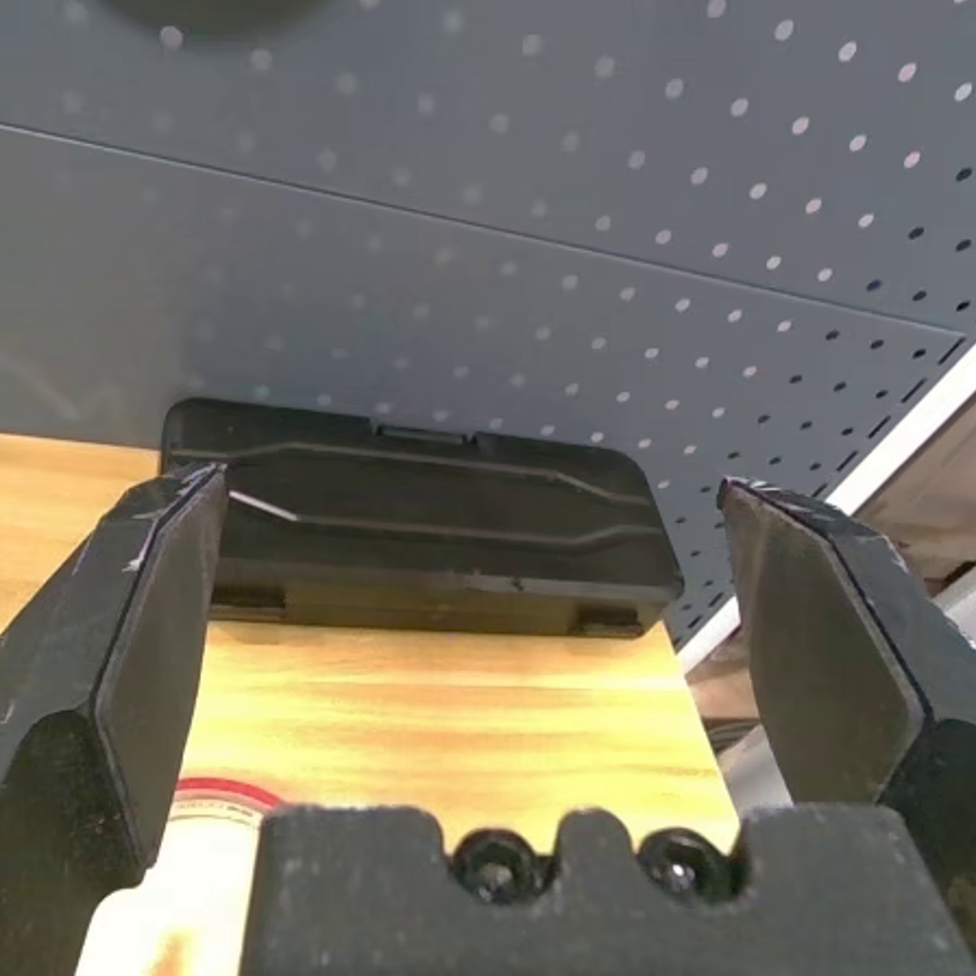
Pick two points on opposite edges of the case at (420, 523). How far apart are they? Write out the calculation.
True size: about 7.8 cm
Endpoints: (408, 627), (431, 432)
Size in the image = sqrt((431 - 408)^2 + (627 - 432)^2) = 196 px
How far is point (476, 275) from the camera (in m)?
0.30
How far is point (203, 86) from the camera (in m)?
0.24
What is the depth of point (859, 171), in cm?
29.3
